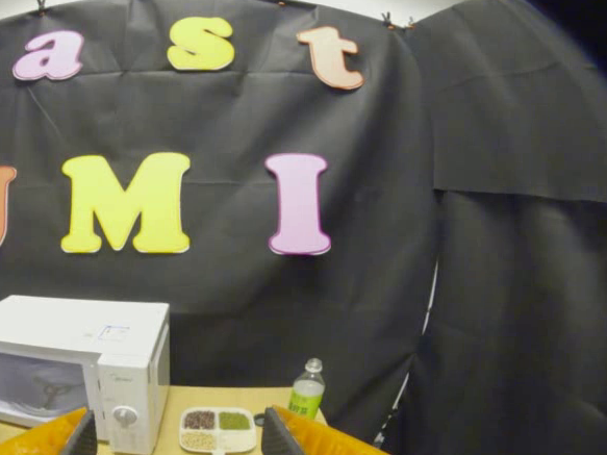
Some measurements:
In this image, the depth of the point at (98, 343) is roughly 443 mm.
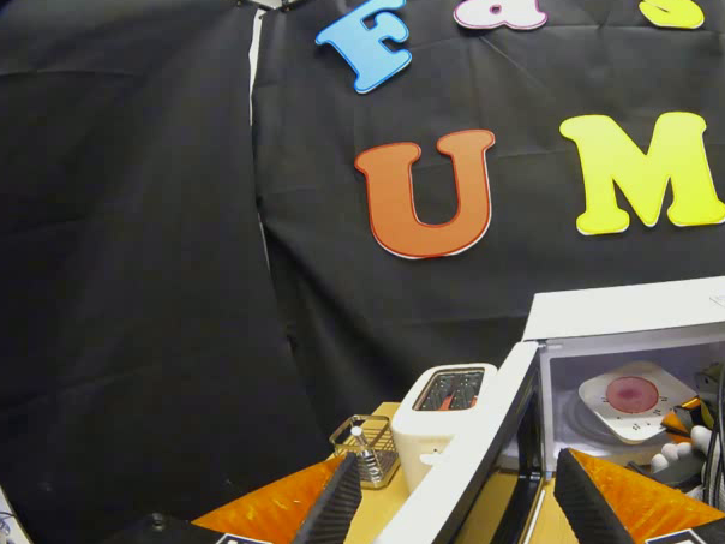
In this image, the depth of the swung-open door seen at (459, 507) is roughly 154 mm.
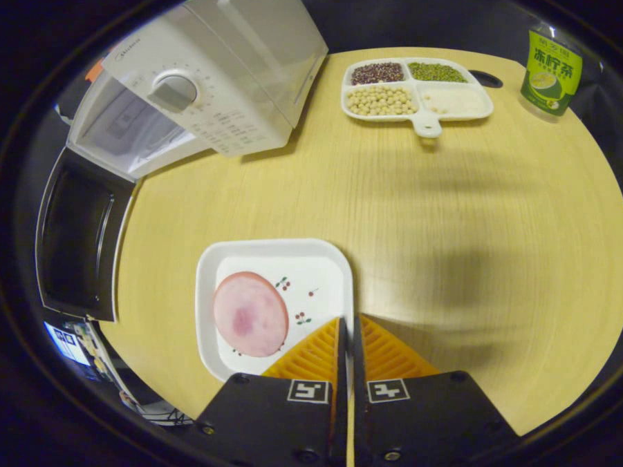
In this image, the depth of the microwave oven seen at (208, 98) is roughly 124 mm.
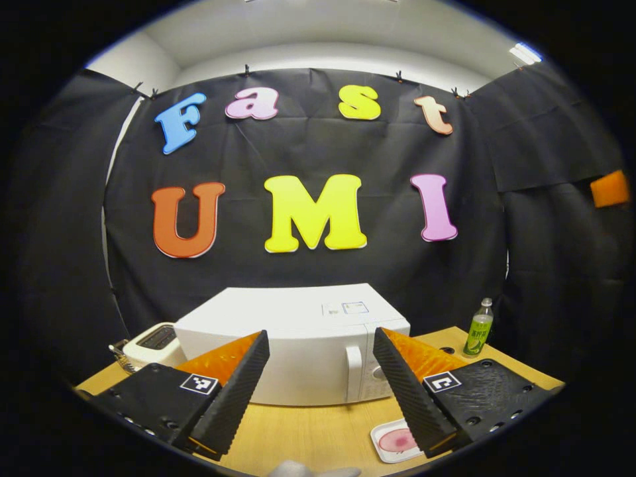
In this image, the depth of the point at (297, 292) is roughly 480 mm.
